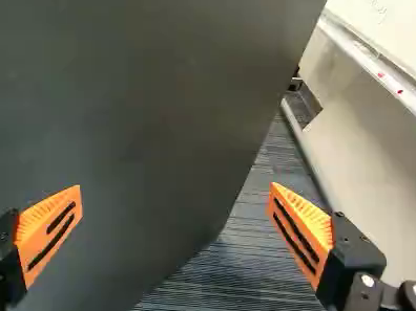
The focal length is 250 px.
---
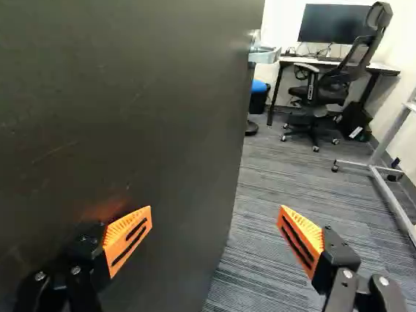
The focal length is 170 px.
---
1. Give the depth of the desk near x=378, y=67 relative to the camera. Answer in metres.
1.926 m
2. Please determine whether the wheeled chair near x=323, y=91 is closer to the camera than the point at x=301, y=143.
yes
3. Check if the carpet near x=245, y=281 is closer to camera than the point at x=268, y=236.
yes
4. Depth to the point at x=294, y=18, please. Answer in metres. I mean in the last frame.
2.226 m
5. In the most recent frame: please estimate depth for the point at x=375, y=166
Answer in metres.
1.661 m
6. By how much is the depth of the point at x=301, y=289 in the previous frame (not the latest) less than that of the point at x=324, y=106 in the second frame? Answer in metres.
0.882 m
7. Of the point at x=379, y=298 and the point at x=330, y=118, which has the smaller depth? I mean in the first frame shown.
the point at x=379, y=298
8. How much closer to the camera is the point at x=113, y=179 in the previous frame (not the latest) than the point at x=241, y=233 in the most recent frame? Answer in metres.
0.716 m
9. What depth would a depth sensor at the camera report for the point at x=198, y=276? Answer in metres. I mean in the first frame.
1.008 m
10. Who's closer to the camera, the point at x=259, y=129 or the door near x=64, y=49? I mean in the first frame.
the door near x=64, y=49
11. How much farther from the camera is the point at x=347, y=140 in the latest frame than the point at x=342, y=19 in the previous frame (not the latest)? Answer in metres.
0.889 m
